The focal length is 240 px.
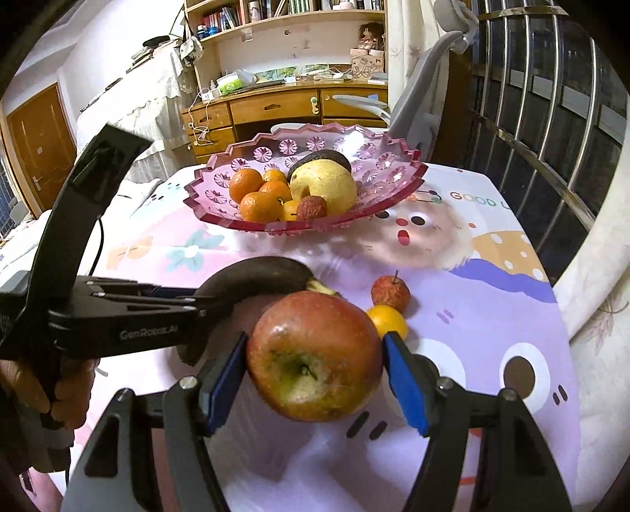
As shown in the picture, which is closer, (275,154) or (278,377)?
(278,377)

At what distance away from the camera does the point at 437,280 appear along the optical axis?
0.687 feet

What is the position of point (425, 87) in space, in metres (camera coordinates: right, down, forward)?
(0.234, -0.395, 0.364)

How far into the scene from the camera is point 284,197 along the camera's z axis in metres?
0.256

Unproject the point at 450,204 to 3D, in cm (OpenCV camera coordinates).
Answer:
(18.8, -9.4, 29.0)

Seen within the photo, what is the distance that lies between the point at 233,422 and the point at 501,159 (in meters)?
0.764

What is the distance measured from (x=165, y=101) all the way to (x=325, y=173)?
1.536 m

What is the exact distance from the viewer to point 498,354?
0.499 feet

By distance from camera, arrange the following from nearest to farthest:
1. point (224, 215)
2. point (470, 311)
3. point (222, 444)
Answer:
point (222, 444), point (470, 311), point (224, 215)

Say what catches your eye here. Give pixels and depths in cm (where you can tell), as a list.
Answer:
- pink glass fruit bowl (394,173)
- metal railing (551,117)
- small red fruit (390,293): 17.6 cm
- wooden desk (276,106): 100.2 cm
- patterned cloth (471,315): 18.0 cm
- yellow pear (327,180): 21.8 cm

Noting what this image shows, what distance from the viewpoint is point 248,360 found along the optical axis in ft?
0.336

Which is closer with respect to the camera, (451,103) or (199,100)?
(451,103)

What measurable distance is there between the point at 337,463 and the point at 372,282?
154mm

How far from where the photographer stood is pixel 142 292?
15.8 centimetres

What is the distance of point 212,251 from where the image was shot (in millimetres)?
262

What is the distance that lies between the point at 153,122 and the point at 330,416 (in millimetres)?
1643

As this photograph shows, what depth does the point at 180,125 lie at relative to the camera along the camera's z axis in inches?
45.52

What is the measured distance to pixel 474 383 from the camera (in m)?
0.142
